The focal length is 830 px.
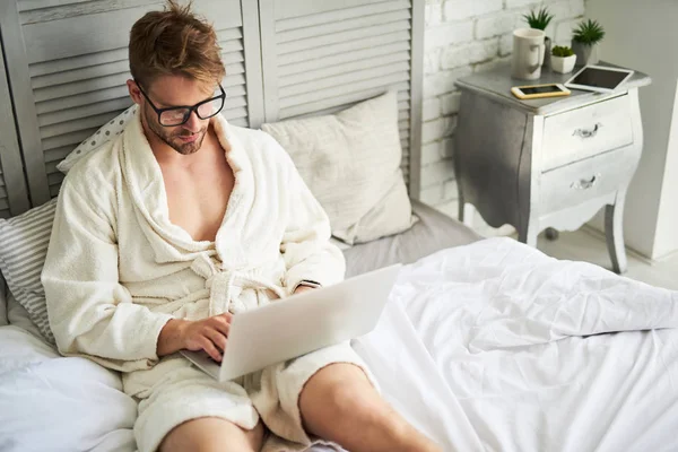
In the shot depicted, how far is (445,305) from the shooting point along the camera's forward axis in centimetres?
186

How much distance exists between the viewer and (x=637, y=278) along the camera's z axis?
2.73 m

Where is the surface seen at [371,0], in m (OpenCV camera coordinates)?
(0.09, -0.62, 2.28)

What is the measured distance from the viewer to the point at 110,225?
1.70 meters

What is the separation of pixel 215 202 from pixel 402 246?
672 millimetres

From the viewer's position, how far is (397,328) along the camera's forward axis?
177cm

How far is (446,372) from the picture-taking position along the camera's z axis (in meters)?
1.65

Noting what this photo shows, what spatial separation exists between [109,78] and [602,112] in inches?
54.6

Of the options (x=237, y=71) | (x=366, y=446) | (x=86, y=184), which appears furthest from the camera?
(x=237, y=71)

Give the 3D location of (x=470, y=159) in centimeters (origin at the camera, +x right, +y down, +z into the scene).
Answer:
(41, -20, 256)

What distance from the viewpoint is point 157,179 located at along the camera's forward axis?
172 centimetres

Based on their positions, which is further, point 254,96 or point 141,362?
point 254,96

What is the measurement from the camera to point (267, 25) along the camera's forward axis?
2.13 meters

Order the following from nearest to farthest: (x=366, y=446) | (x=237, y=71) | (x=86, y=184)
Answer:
(x=366, y=446) < (x=86, y=184) < (x=237, y=71)

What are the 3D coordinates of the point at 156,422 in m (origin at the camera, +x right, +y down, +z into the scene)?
(-0.31, 0.34, 1.42)

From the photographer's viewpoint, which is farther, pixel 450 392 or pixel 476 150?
pixel 476 150

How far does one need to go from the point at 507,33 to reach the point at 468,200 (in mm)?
544

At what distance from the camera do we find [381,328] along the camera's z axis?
5.80 ft

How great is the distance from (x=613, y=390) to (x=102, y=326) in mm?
991

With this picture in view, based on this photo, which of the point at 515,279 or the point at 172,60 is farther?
the point at 515,279

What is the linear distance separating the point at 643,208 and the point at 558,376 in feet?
4.50

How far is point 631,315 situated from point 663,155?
1123 millimetres

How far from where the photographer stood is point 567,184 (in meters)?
2.42
